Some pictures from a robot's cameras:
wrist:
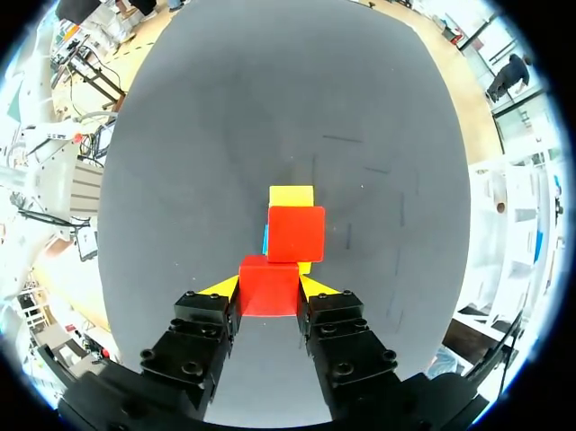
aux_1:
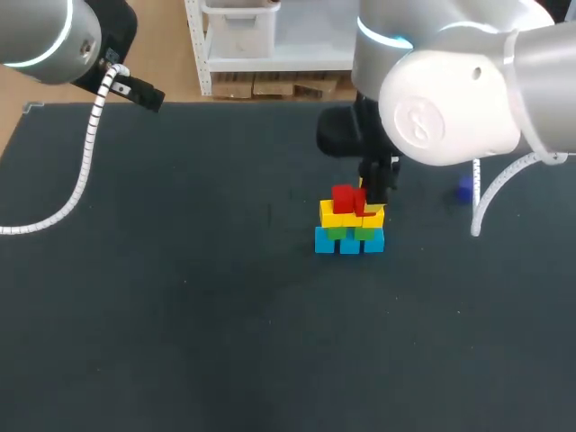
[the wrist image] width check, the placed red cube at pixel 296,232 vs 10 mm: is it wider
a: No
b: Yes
b: Yes

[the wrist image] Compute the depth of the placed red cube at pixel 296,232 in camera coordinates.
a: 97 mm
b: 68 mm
a: 97 mm

